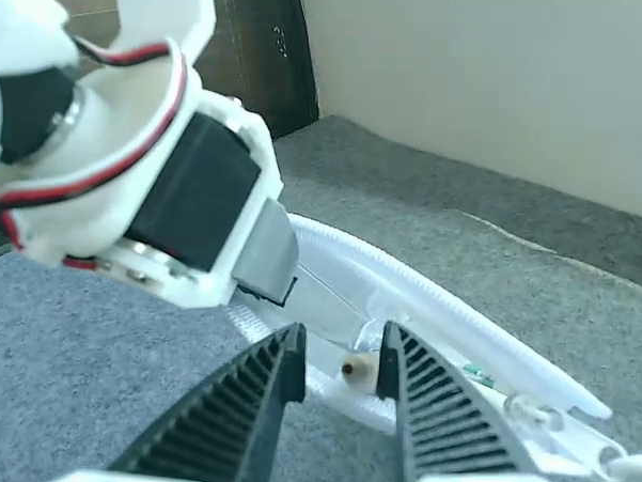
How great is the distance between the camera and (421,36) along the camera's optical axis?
21.06 inches

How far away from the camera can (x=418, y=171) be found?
21.82 inches

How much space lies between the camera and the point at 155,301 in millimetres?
427

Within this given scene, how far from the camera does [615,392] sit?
283 mm

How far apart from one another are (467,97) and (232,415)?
498mm

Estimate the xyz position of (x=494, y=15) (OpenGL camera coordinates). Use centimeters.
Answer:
(16.5, 21.5, -45.6)

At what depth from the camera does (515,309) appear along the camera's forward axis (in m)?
0.353

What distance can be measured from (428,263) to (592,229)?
0.148m

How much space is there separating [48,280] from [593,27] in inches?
21.19

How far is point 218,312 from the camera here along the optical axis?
40.2cm

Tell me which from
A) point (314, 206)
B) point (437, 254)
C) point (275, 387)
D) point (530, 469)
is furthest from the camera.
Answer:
point (314, 206)

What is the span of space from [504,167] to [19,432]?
0.490 metres

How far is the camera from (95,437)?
31.9cm

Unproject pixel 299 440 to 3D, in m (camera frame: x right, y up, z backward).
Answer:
(-0.013, -0.122, -0.293)

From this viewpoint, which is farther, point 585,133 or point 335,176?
point 335,176

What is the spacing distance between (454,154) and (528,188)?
10.8 centimetres

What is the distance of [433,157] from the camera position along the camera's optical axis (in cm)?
57.8

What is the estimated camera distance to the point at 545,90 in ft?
1.467

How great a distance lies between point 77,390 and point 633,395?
0.370 metres

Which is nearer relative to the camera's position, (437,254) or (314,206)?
(437,254)

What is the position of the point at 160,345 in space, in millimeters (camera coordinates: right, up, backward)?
(-124, -81, -381)

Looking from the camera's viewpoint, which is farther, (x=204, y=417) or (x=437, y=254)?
(x=437, y=254)

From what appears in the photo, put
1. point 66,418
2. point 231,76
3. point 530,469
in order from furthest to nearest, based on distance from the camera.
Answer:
1. point 231,76
2. point 66,418
3. point 530,469
